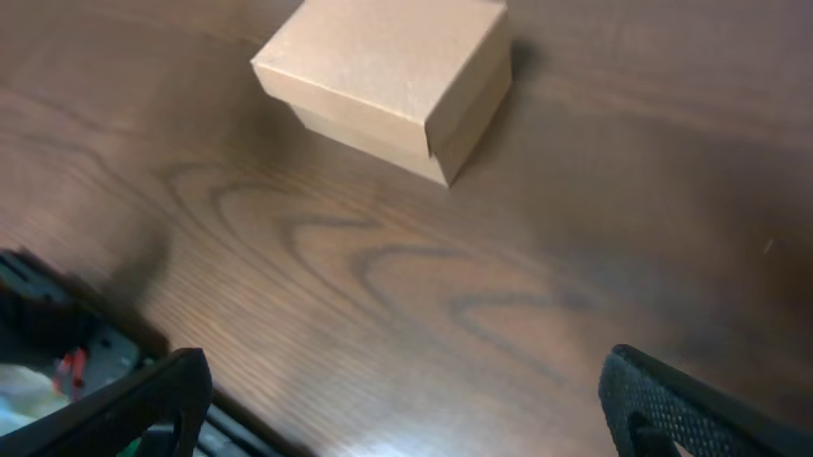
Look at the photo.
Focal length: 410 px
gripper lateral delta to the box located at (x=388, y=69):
0.5 in left.
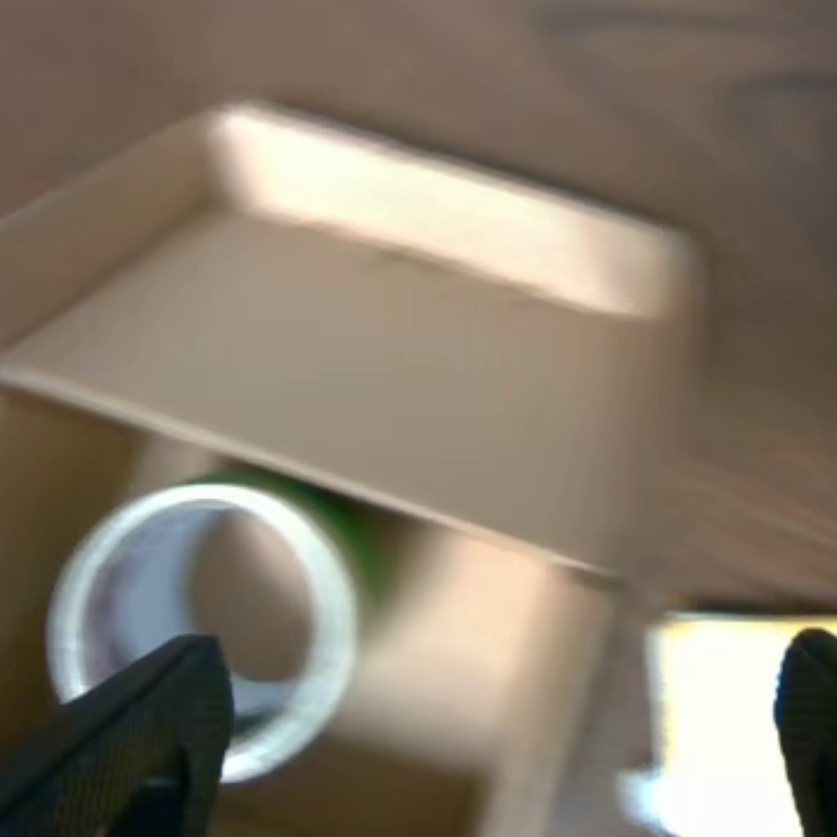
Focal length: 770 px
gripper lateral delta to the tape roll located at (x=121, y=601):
5.3 in left.
